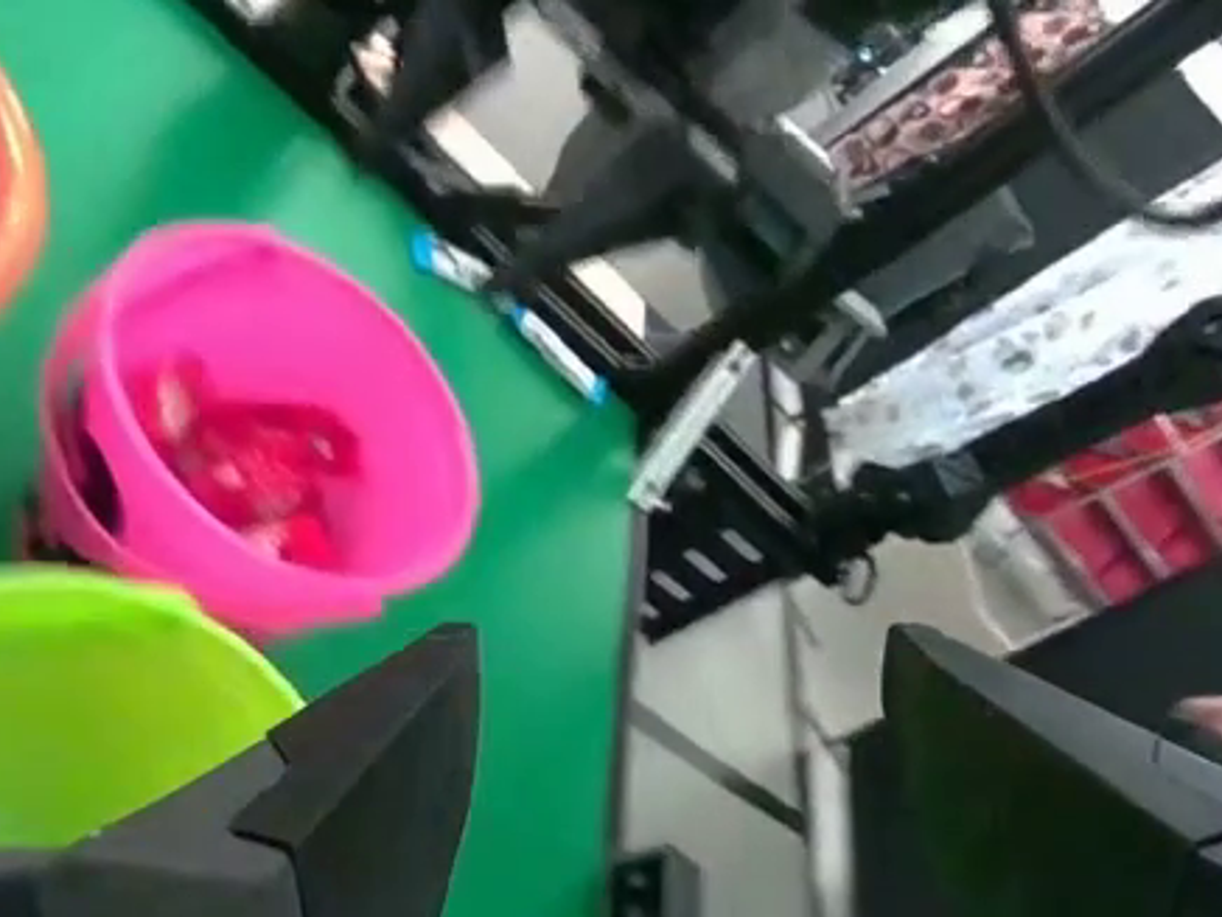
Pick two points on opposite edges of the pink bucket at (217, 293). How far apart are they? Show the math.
Real size ≈ 15.0 cm
Edge pixels: (58, 340), (472, 527)
Size in the image = √((472 - 58)² + (527 - 340)²) = 454 px
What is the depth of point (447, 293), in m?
0.640
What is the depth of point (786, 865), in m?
2.185
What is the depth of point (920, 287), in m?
2.527
